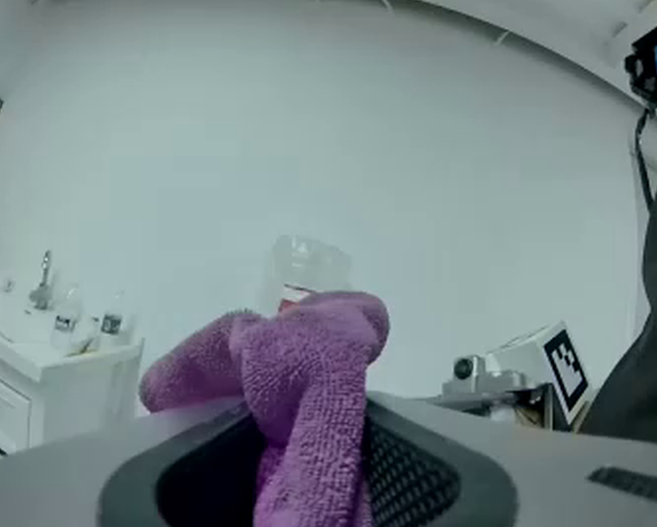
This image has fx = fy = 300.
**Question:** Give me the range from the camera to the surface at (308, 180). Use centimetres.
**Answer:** 118.1 centimetres

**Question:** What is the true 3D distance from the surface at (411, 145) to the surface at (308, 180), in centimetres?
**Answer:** 48.4 centimetres

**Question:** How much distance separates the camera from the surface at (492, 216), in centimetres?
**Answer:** 122.6 centimetres

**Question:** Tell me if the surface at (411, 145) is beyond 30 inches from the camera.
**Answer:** yes

